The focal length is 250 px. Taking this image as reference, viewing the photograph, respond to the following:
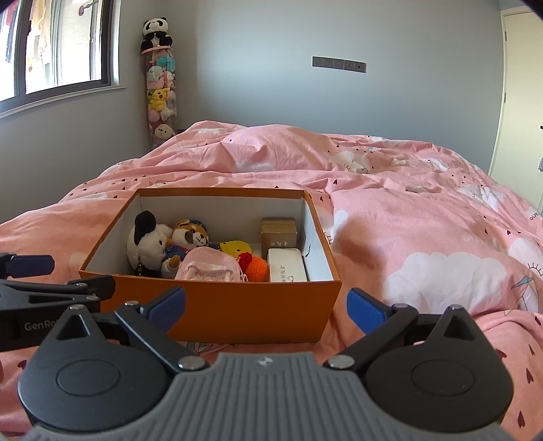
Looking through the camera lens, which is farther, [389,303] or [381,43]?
[381,43]

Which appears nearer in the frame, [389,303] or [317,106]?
[389,303]

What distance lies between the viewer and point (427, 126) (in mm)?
1727

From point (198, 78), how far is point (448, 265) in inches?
88.72

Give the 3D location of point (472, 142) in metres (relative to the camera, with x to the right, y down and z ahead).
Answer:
(1.891, -0.792, 1.665)

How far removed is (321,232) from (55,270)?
1.198 feet

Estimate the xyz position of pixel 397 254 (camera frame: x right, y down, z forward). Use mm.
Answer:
(169, 33, 298)

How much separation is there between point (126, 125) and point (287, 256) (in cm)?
191.8

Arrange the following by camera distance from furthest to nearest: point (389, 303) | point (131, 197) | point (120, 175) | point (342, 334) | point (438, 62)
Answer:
point (438, 62)
point (120, 175)
point (131, 197)
point (342, 334)
point (389, 303)

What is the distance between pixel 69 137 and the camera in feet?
3.77

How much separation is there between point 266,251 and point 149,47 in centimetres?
213.6

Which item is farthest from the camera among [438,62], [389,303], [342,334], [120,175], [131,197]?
[438,62]

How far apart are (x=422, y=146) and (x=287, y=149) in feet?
2.81

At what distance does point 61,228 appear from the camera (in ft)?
0.98

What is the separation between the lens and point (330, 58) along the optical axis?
5.388 ft

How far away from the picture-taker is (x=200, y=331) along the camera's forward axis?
0.28 metres

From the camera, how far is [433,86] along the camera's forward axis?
1.54 m

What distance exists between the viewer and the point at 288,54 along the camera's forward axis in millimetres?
1676

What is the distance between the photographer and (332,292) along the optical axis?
0.829 feet

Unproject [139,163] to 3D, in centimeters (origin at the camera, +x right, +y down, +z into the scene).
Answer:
(-41.6, -21.6, 74.4)

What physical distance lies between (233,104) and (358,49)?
45.19 inches

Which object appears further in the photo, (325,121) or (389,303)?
(325,121)

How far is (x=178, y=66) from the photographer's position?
1.82 metres
